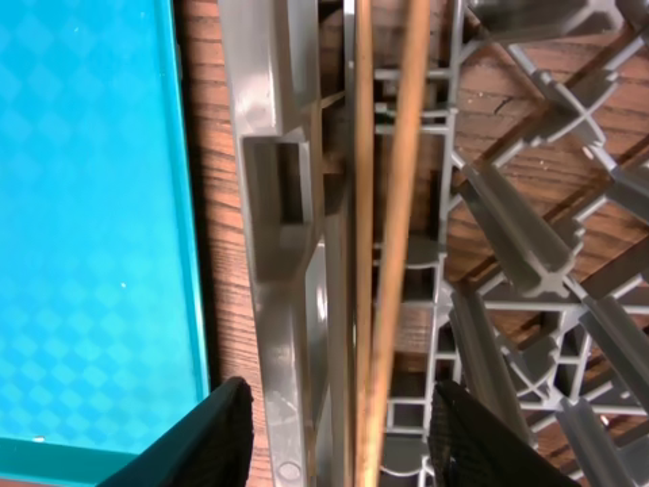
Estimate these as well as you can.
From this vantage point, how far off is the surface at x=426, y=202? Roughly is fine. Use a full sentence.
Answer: In this image, the depth of the surface at x=426, y=202 is roughly 18 cm.
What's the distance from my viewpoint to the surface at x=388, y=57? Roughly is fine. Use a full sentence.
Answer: The surface at x=388, y=57 appears at a camera distance of 16 cm.
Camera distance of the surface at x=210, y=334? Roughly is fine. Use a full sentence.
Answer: The surface at x=210, y=334 appears at a camera distance of 23 cm.
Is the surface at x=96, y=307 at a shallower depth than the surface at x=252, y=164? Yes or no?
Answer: no
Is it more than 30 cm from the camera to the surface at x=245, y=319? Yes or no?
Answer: no
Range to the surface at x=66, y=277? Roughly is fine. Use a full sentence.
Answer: The camera is separated from the surface at x=66, y=277 by 22 cm.
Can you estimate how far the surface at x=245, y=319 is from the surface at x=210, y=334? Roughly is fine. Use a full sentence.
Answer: The distance of the surface at x=210, y=334 from the surface at x=245, y=319 is about 2 cm.
